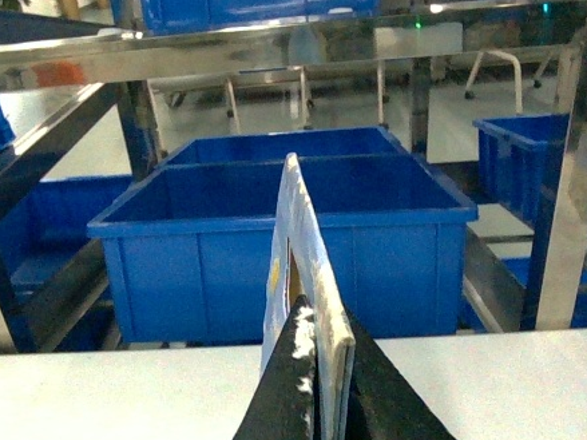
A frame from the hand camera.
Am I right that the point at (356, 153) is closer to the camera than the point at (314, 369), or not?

no

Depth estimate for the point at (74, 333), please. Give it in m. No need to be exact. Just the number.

0.83

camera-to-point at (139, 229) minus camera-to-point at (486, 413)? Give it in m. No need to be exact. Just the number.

0.13

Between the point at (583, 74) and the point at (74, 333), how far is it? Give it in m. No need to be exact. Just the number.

0.76

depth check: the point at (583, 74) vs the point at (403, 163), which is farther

point at (403, 163)

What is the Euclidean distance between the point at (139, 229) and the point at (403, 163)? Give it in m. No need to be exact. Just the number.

0.50

